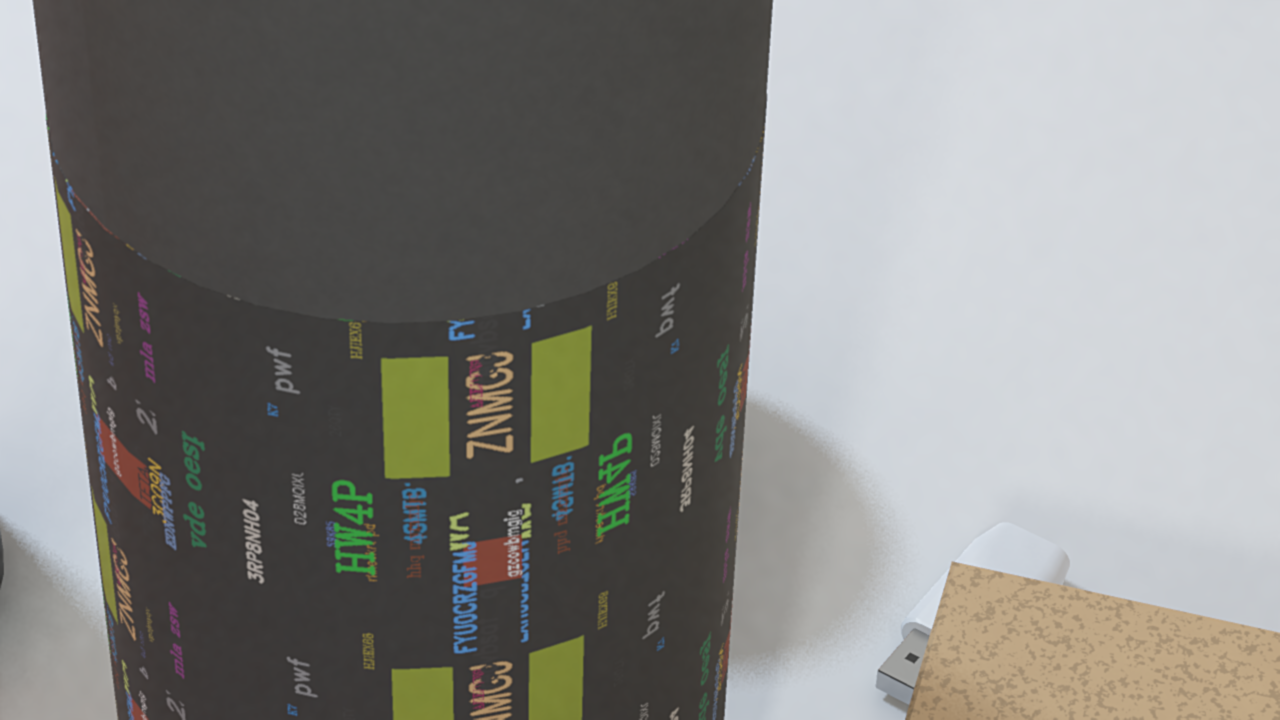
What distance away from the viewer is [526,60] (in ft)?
1.10

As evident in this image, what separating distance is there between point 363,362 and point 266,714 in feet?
0.21

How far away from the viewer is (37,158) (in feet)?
2.06

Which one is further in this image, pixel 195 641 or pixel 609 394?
pixel 195 641

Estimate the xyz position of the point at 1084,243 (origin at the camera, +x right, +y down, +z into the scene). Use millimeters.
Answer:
(86, -23, 616)

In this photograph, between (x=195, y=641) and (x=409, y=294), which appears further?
(x=195, y=641)

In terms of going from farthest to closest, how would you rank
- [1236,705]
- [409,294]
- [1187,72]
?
[1187,72], [1236,705], [409,294]

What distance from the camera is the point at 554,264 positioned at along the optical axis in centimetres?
35.8

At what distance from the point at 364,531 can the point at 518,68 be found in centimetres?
7.0

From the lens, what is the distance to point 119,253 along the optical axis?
369 mm

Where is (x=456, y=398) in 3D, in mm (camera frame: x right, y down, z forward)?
(-21, 4, 366)

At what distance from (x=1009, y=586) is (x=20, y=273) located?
0.730 feet

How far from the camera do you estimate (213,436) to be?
37.7 centimetres

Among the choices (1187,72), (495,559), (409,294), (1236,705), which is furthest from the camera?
(1187,72)

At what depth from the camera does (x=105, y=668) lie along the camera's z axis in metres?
0.53

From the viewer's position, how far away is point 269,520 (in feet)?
1.25

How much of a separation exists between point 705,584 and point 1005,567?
0.429 feet

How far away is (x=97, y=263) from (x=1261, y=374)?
0.917 ft

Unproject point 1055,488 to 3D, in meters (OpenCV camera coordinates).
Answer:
(0.074, 0.023, 0.565)

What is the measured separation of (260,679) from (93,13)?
0.10 meters

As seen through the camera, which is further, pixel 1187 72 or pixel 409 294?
pixel 1187 72

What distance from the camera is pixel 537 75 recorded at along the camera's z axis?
0.34 metres

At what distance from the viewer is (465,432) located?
37.0cm
